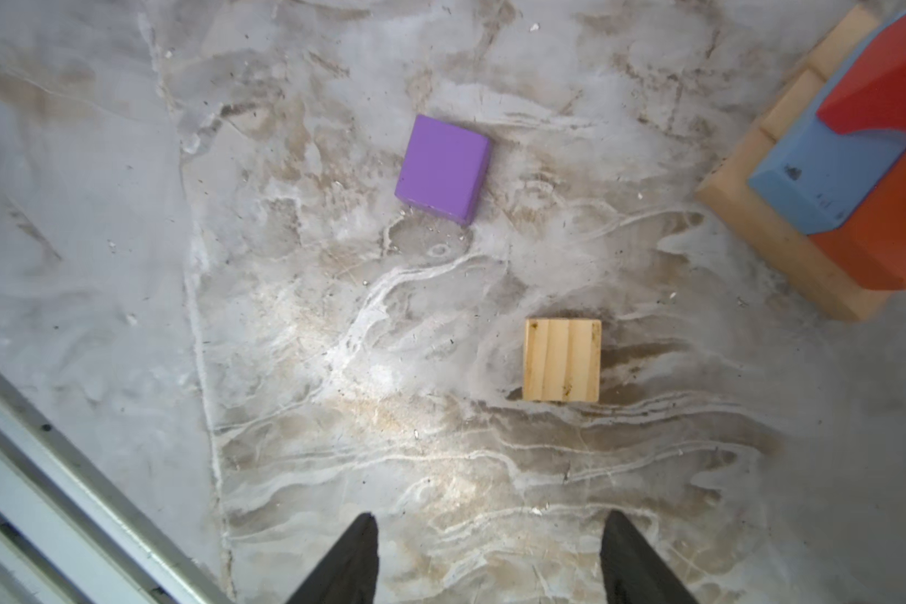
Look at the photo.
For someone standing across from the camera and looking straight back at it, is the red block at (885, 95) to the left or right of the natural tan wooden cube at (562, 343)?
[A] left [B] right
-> A
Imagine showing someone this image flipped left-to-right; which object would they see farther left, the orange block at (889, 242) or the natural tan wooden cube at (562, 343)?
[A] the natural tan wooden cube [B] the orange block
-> B
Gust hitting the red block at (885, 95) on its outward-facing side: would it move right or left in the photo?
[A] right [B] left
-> B
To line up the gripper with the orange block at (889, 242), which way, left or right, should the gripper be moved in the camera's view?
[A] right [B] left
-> A
